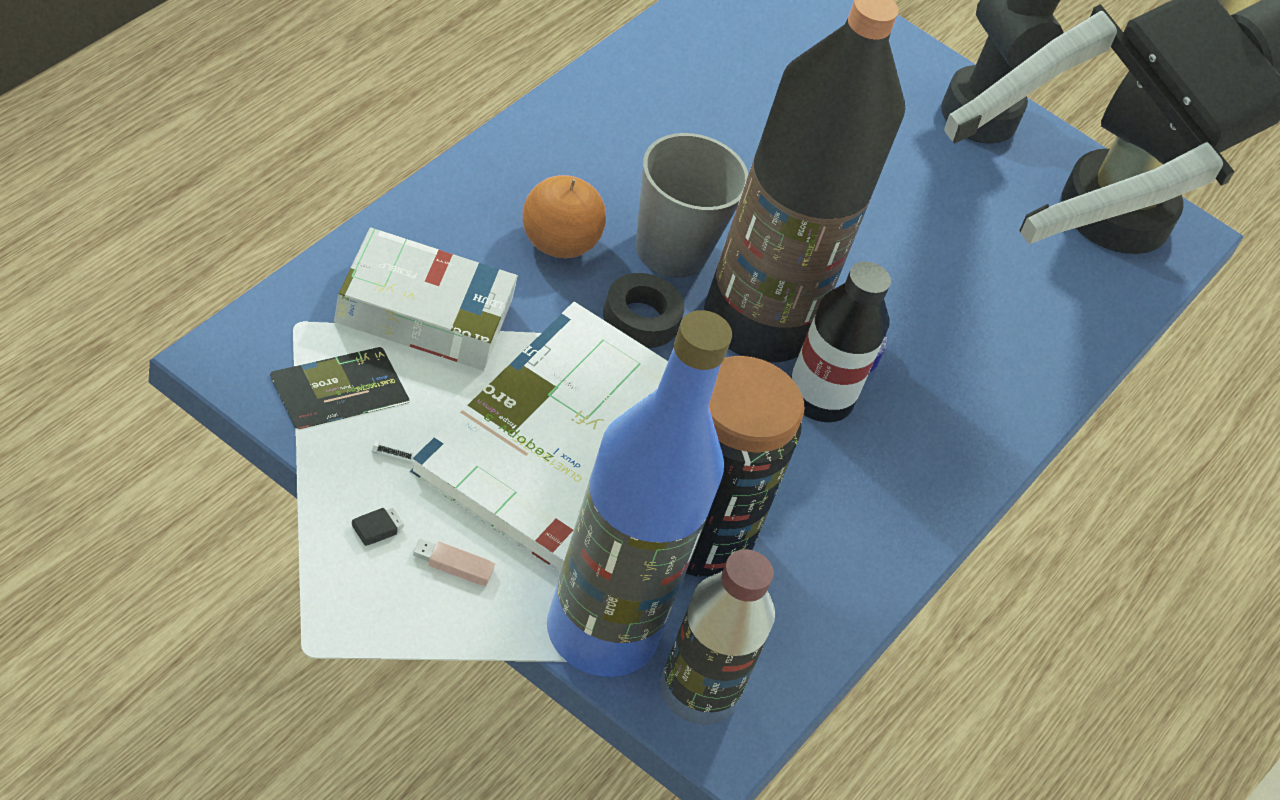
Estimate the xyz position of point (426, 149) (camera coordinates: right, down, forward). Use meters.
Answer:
(-0.274, -0.321, 2.815)

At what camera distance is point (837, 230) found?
1549 millimetres

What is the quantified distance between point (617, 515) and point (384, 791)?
38.59 inches

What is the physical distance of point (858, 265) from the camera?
1.547 meters

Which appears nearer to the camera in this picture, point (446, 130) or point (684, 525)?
point (684, 525)

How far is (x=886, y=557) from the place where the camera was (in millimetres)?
1552

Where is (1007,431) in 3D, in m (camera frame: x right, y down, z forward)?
(0.277, 0.024, 1.655)

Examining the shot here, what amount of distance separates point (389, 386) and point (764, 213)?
11.51 inches

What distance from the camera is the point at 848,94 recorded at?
146.5cm

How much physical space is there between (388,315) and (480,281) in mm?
75

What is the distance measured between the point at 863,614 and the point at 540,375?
0.937 feet

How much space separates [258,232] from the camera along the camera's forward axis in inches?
104.80

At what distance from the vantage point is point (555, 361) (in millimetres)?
1583

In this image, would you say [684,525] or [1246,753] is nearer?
[684,525]

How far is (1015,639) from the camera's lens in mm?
2502

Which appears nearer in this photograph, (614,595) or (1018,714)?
(614,595)

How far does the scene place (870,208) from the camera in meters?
1.784
